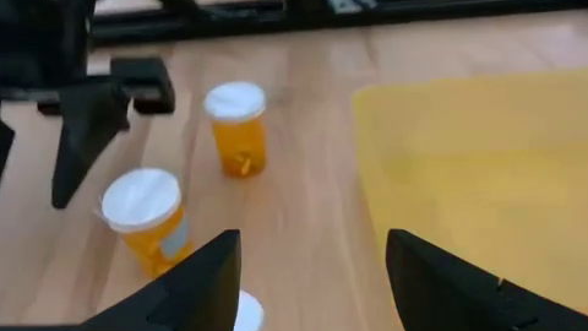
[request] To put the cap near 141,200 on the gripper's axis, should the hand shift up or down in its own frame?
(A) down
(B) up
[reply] (A) down
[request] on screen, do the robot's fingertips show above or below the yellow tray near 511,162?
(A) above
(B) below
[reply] (B) below
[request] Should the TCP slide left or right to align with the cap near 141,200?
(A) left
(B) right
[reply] (A) left
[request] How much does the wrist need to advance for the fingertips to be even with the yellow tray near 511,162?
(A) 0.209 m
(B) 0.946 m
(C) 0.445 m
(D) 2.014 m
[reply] (A) 0.209 m
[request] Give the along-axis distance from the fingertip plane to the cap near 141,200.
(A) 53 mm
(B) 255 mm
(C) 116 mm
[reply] (C) 116 mm
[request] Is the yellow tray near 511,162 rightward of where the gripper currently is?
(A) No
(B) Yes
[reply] (B) Yes
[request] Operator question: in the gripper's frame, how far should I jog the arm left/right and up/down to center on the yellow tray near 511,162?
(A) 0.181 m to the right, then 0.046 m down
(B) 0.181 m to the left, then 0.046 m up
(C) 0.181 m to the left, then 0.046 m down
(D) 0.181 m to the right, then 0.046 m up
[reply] (A) 0.181 m to the right, then 0.046 m down
